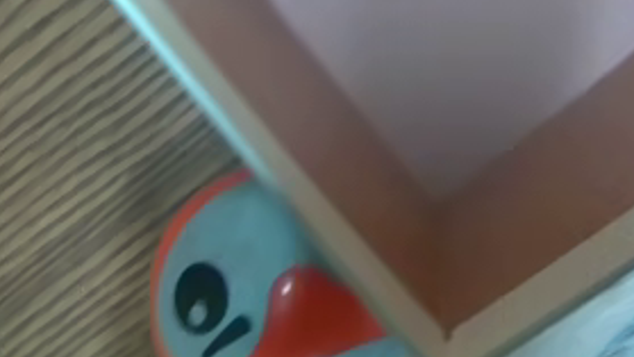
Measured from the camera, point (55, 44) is 18.3 cm away.
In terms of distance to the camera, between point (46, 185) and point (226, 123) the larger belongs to point (46, 185).
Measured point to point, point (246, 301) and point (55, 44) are 9.4 cm apart.
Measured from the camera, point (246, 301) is 12.8 cm away.
